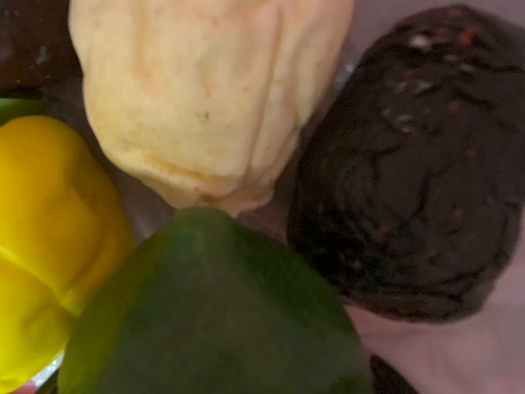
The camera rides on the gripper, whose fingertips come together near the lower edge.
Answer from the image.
**Question:** Quick one: fingertip distance to the dark green fruit (metres)? Answer in a sentence.
**Answer:** The gap between the jaw tips and the dark green fruit is about 0.036 m.

